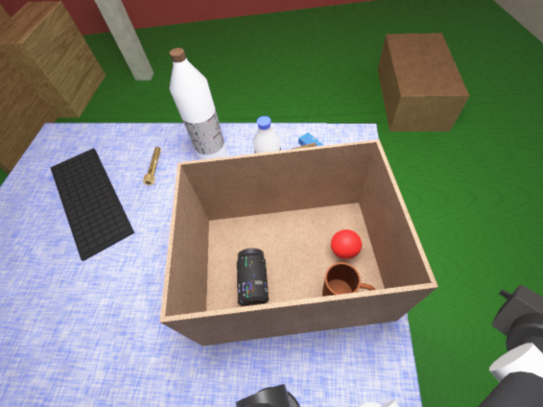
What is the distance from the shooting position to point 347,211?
752 mm

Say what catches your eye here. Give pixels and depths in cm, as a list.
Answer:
- keyboard (90, 203): 82.0 cm
- mug (342, 280): 65.0 cm
- bottle (196, 107): 71.8 cm
- bolt (152, 167): 86.1 cm

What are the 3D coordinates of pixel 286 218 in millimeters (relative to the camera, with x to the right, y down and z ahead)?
(39, 38, 756)

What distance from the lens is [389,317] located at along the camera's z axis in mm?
562

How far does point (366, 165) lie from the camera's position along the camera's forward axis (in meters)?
0.641

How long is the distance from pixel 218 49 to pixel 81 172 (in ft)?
7.033

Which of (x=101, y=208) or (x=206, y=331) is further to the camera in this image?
(x=101, y=208)

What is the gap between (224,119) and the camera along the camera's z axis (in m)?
2.118

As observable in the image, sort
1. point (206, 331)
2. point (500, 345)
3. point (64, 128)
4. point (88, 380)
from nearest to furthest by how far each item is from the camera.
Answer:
point (206, 331), point (88, 380), point (64, 128), point (500, 345)

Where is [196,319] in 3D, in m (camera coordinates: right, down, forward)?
(-0.107, 0.166, 0.434)

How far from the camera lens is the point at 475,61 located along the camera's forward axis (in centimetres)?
226.1

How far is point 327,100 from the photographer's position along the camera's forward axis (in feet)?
7.041

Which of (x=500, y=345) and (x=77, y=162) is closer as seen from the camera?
(x=77, y=162)

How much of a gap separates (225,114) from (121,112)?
2.565 ft

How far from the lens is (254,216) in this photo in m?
0.767

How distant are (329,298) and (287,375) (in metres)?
0.245

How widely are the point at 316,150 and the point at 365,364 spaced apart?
42.5 centimetres

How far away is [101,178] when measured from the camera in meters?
0.866
